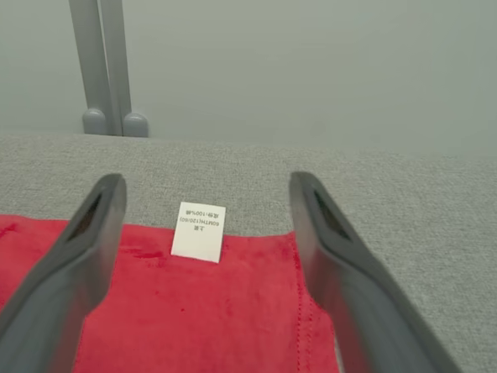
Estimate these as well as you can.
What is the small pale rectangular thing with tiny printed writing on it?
A fabric label
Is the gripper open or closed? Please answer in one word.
Open
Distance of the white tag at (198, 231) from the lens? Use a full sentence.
Looking through the camera, the white tag at (198, 231) is about 23.3 centimetres away.
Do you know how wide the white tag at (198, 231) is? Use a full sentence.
For the white tag at (198, 231), the width is 2.7 centimetres.
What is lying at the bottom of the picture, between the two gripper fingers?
It is a piece of bright red fabric with a stitched edge.
